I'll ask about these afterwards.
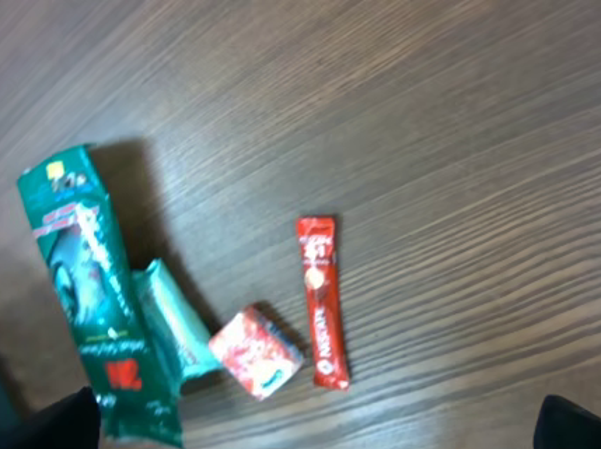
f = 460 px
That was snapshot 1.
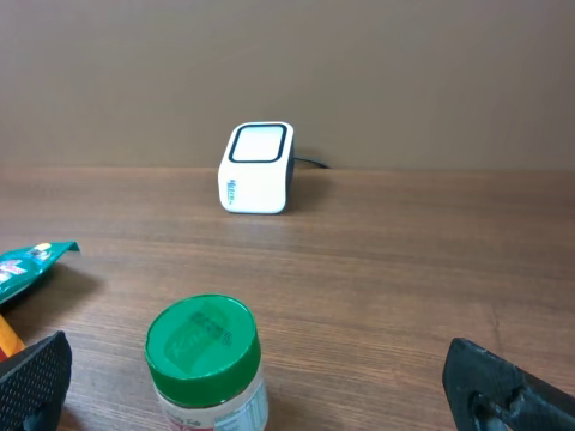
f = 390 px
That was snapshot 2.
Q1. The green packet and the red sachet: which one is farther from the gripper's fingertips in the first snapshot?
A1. green packet

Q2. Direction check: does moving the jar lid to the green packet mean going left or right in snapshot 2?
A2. left

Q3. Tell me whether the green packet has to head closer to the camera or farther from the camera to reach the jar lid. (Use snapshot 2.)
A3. closer

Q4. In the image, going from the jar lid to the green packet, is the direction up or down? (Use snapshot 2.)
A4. up

